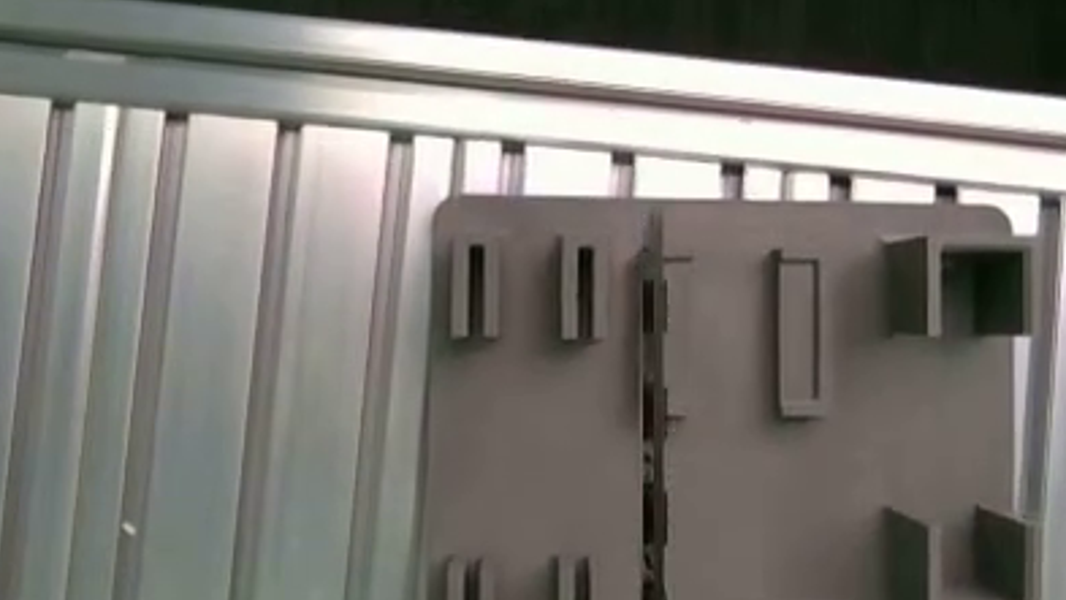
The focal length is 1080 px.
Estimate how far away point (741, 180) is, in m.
0.390
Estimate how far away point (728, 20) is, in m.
1.227
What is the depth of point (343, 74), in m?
0.379
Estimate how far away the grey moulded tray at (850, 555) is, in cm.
38.0
